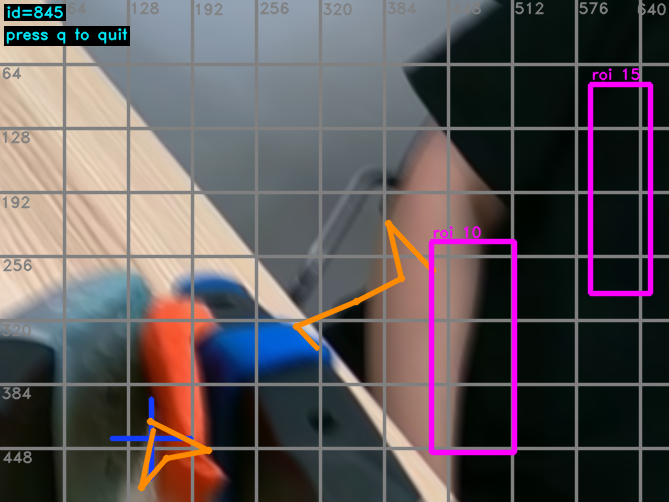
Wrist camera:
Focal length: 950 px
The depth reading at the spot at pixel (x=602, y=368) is 66 centimetres.
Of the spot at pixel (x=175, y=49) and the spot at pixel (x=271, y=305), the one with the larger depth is the spot at pixel (x=175, y=49).
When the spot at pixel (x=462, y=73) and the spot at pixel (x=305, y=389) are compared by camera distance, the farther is the spot at pixel (x=462, y=73).
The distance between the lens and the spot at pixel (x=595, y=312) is 66 centimetres.
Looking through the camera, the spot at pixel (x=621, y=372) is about 65 centimetres away.
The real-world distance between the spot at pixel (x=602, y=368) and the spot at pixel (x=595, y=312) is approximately 4 centimetres.
